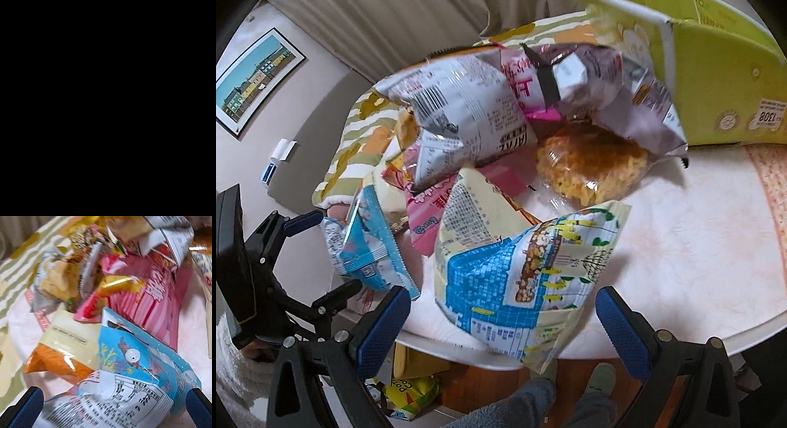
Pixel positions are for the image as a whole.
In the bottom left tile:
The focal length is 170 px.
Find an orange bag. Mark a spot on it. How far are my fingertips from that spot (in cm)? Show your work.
Where the fingertips would meet: pixel (115, 386), depth ≈ 13.1 cm
Orange bag: pixel (58, 359), depth ≈ 17.1 cm
Ahead = object depth - fingertip depth = 17.1 - 13.1 = 4.0 cm
Right of the fingertips ≈ -6.1 cm
Down from the fingertips ≈ -1.6 cm
Straight-line distance = √(ahead² + right² + down²) = √(4.0² + (-6.1)² + (-1.6)²) = 7.5 cm
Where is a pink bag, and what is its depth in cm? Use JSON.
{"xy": [151, 293], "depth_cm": 16.5}
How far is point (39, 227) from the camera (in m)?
1.059
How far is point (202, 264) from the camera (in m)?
0.150
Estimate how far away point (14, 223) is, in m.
0.866
